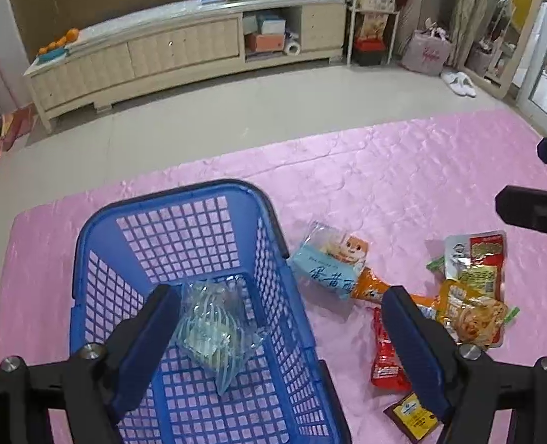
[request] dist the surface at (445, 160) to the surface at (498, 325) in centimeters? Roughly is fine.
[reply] 29 cm
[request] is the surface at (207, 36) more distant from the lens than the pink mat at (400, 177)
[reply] yes
